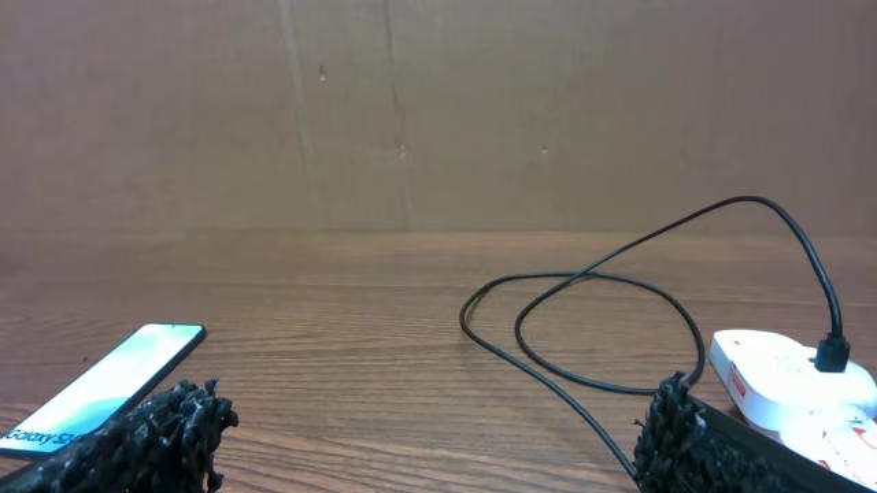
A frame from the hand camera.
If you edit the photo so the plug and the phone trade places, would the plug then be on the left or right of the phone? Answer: left
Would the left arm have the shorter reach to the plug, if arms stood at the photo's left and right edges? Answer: no
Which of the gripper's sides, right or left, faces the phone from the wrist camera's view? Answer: left
